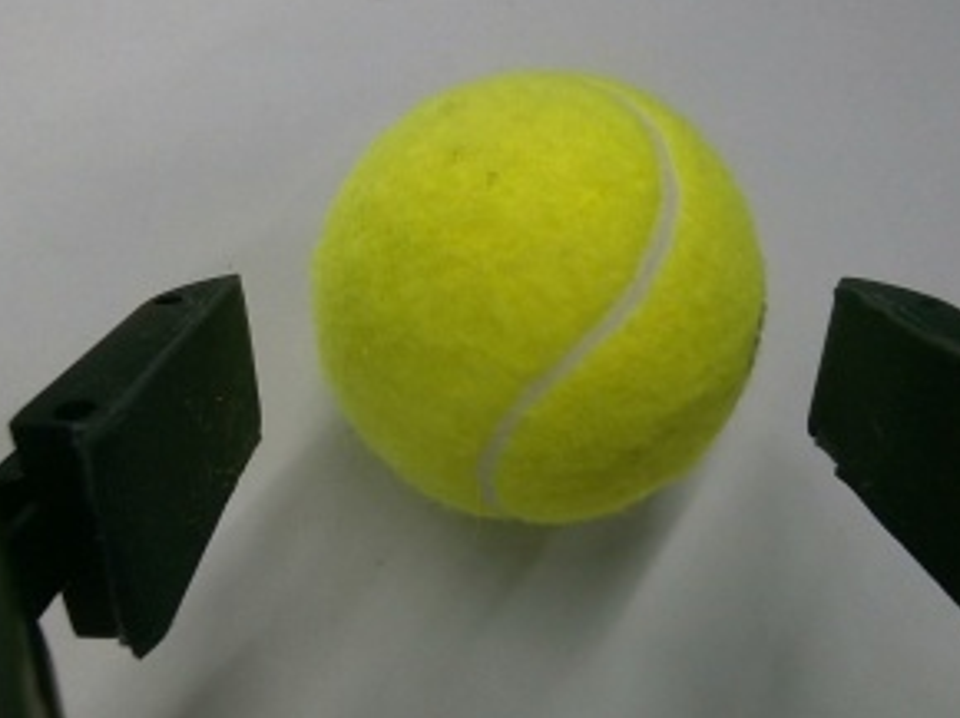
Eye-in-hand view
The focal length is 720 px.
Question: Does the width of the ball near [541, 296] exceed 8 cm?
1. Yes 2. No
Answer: 2. No

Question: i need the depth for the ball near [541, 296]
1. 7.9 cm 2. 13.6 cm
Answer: 1. 7.9 cm

